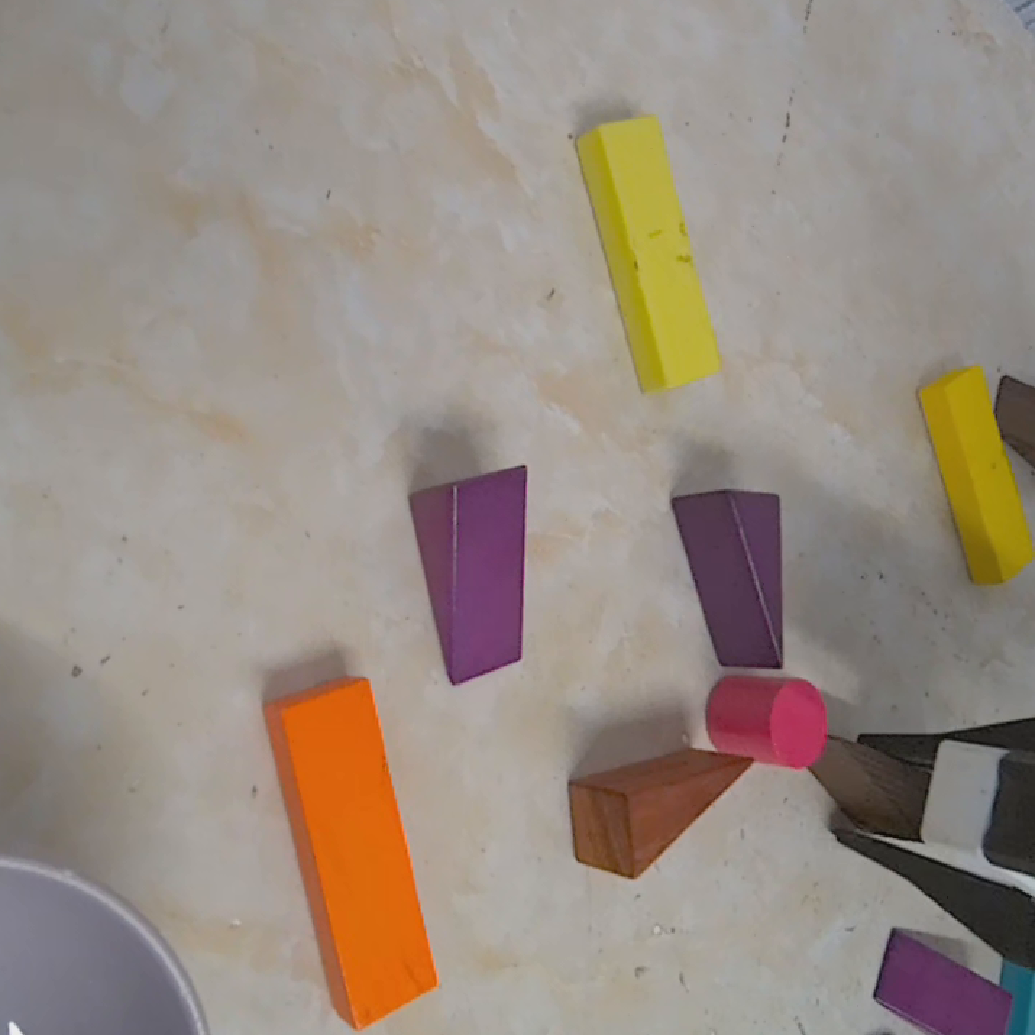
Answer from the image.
The breadth of the orange bar is about 1.3 inches.
The estimated depth of the orange bar from the camera is 10.8 inches.
The physical length of the orange bar comes to roughly 3.5 inches.
